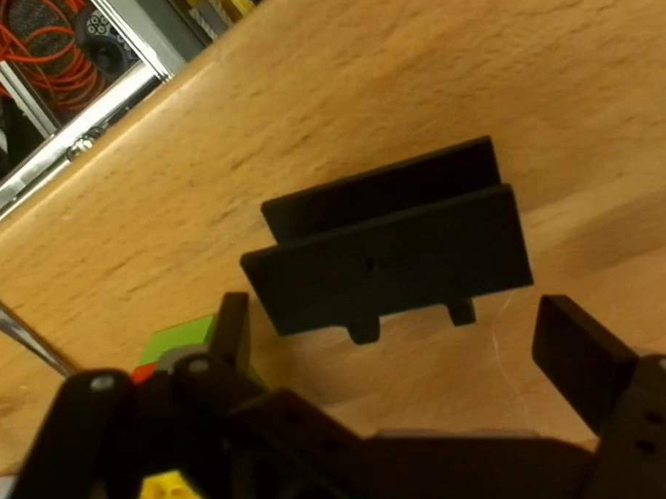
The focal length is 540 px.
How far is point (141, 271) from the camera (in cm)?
20.8
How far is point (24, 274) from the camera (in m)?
0.218
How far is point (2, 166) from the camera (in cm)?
129.0
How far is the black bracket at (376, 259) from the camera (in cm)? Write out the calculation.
True size ≈ 7.8 cm
Opposite edges: (258, 295), (518, 217)
Size in pixels = √((518 - 258)² + (295 - 217)²) = 271 px
Distance from the camera = focal length × true size / size in pixels = 540 × 7.8 / 271 = 15.5 cm
